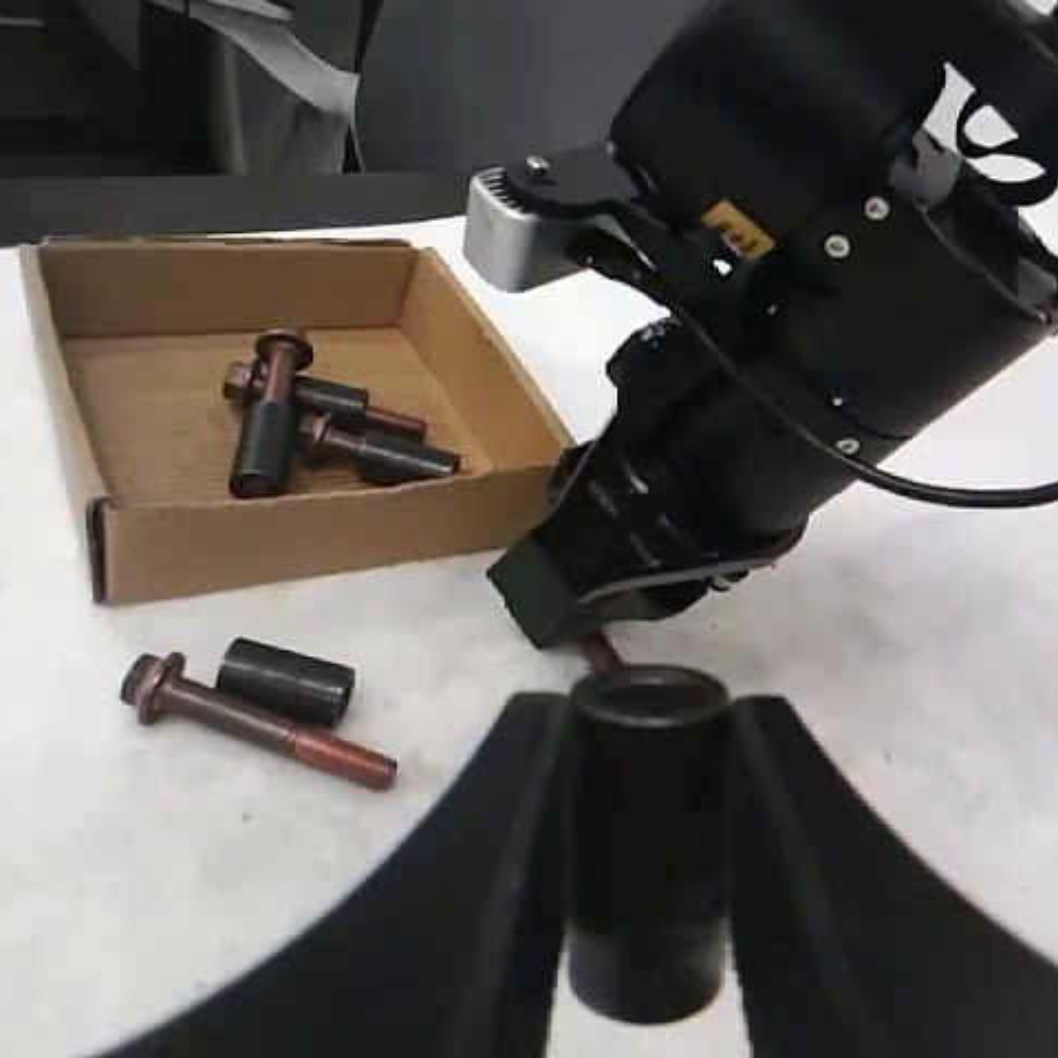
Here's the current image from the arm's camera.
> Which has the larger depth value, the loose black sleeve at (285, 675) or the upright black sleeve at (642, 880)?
loose black sleeve
